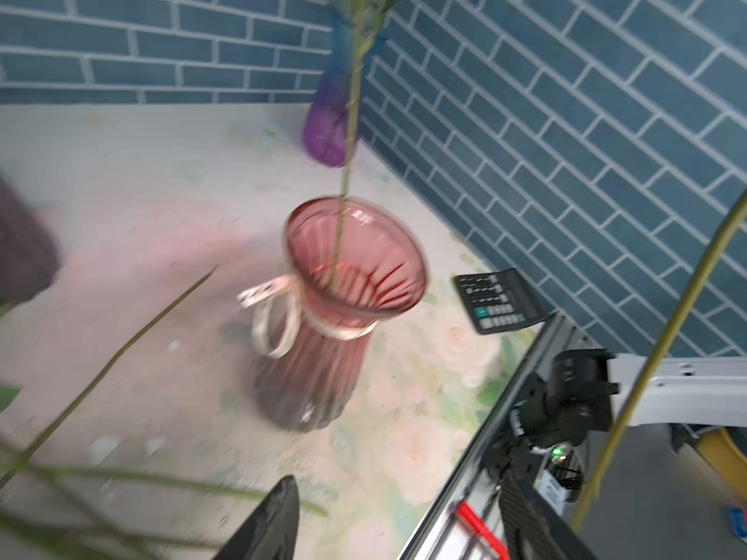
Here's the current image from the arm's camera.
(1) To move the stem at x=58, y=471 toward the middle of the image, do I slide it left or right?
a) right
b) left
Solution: a
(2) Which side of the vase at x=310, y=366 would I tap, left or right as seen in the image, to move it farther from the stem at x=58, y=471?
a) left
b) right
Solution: a
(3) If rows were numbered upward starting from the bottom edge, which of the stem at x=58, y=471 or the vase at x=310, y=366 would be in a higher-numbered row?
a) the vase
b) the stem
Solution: a
